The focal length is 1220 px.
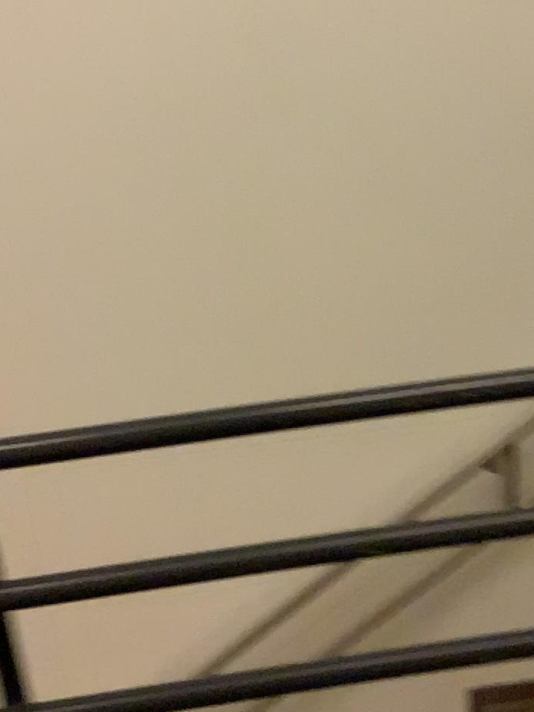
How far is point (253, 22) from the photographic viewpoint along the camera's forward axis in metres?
2.34

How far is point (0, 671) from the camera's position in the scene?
152 cm

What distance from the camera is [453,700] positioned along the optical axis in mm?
3178

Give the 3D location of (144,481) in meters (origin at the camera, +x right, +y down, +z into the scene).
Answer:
(-0.28, 0.28, 2.86)

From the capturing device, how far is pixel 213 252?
8.44 ft

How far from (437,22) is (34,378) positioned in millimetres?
1143

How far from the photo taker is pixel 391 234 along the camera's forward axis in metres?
2.58

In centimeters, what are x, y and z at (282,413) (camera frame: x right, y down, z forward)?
(2, 6, 129)

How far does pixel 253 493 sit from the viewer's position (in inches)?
111

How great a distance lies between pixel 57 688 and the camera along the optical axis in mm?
3127

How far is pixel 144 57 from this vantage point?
7.75 feet

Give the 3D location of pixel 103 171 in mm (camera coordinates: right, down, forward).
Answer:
(-332, -375, 2474)

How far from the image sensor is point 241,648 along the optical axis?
302cm

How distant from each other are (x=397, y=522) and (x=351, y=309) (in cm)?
64
